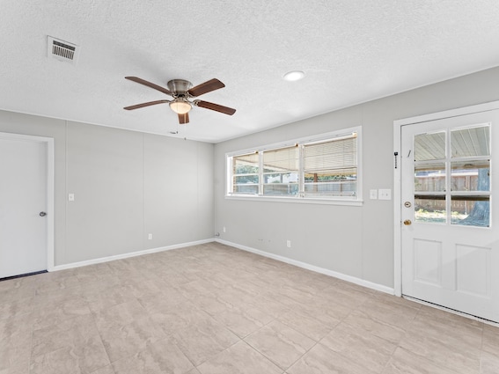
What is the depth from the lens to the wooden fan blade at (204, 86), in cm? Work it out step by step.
Edge pixels: (188, 93), (222, 82)
Real span across the line of sight ≈ 33.3 cm
Apparent span = √((222 − 188)² + (93 − 82)²) = 36 px
Focal length ≈ 230 px
Depth = focal length × real span / apparent span = 230 × 33.3 / 36 = 212.7 cm
